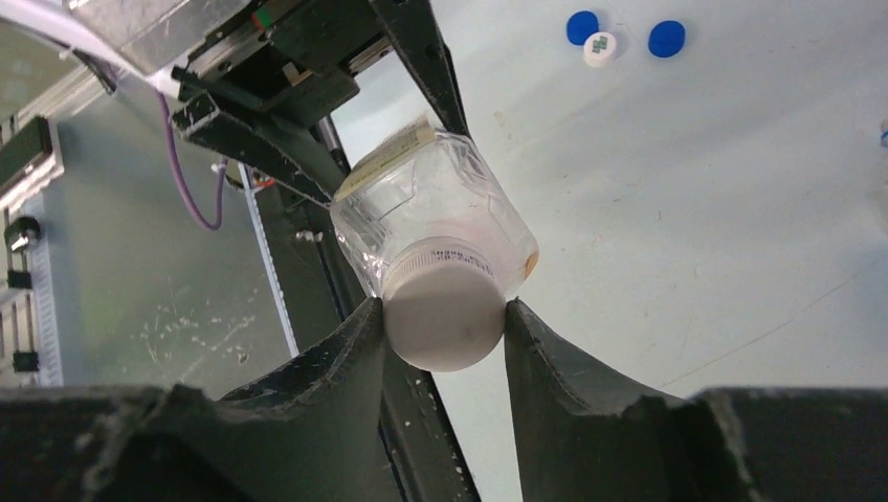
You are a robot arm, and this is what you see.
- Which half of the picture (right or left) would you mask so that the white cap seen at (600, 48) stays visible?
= left
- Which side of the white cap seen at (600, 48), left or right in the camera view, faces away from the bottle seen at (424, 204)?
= right
